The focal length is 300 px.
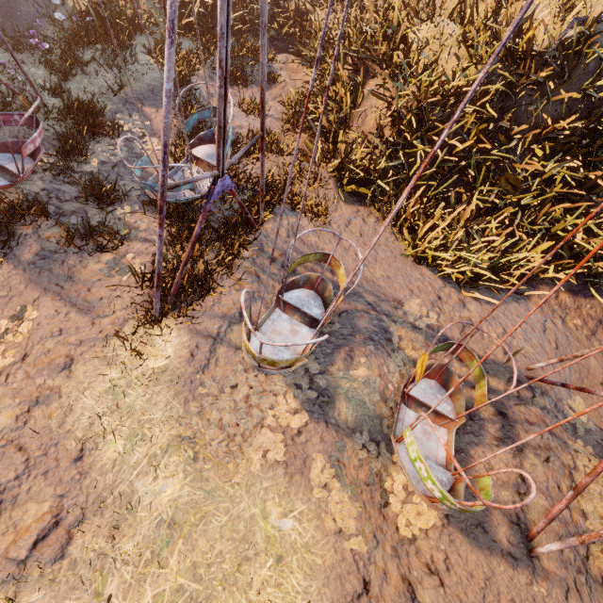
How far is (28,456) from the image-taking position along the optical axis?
10.8 ft

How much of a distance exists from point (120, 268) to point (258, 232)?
8.68 feet

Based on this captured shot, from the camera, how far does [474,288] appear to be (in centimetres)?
689

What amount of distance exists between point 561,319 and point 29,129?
12.8m

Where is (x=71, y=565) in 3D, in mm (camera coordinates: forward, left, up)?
(2904, 2219, -2546)

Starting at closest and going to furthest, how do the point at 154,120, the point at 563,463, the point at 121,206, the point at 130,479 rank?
the point at 130,479 < the point at 563,463 < the point at 121,206 < the point at 154,120

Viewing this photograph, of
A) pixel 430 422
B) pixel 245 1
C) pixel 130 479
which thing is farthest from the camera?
pixel 245 1

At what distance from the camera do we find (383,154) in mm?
7734

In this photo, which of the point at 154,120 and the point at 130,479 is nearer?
the point at 130,479

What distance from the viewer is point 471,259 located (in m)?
6.47

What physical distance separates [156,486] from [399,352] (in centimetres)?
428

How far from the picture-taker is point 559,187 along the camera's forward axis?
22.6 ft

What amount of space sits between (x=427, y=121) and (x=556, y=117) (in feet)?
9.25

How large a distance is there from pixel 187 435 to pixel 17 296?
11.7ft

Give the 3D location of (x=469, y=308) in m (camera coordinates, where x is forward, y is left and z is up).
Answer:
(6.47, -3.61, -0.15)

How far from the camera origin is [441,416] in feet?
15.6

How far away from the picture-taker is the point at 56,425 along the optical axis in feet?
11.6

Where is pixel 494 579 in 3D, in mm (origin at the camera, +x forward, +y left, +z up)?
(3729, -2383, -3443)

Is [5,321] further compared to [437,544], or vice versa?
[5,321]

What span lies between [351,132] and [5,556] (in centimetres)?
929

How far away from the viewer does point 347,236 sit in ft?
23.1

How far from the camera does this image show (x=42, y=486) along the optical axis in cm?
319
